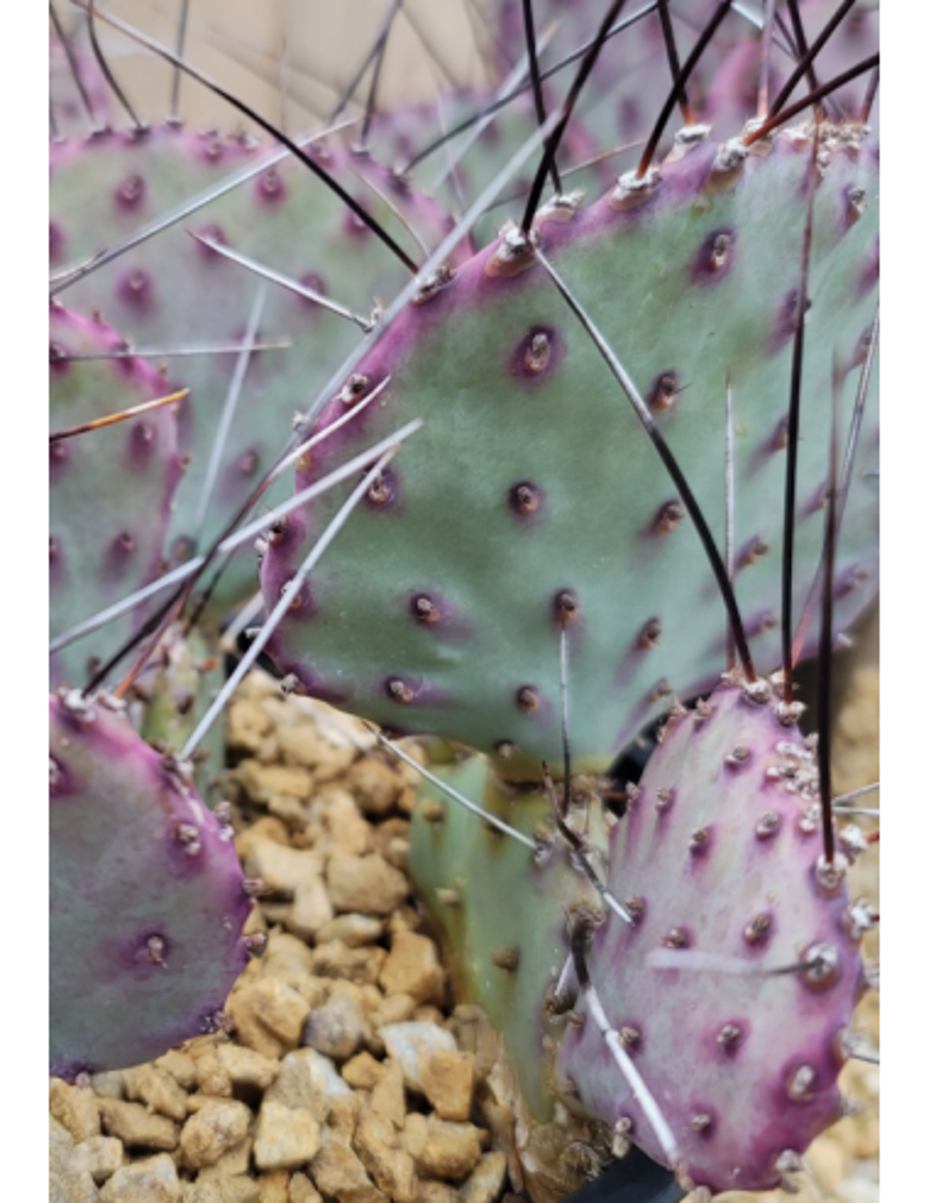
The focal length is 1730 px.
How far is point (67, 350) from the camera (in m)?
0.287
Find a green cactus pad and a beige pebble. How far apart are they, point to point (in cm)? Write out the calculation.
Green cactus pad: pixel (590, 463), depth ≈ 24.2 cm
Beige pebble: pixel (309, 1084), depth ≈ 26.5 cm
Gap across the image ≈ 10.2 cm
Depth gap = 26.5 − 24.2 = 2.3 cm
Straight-line distance = √(gap across the image² + depth gap²) = √(10.2² + 2.3²) = 10.5 cm
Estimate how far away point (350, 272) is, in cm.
33.6
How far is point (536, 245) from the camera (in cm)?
21.9
